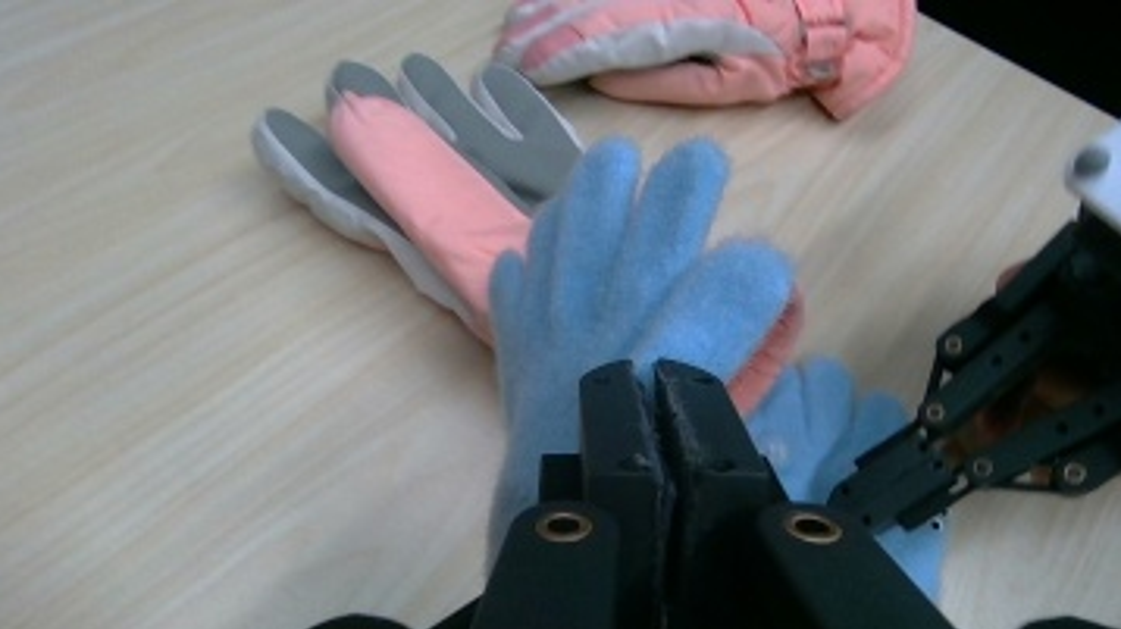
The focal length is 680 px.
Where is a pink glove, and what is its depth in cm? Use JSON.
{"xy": [709, 54], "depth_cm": 31.5}
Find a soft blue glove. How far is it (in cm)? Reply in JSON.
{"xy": [818, 424], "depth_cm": 24.9}
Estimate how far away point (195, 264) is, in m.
0.255
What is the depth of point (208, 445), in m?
0.219
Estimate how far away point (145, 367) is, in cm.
23.1
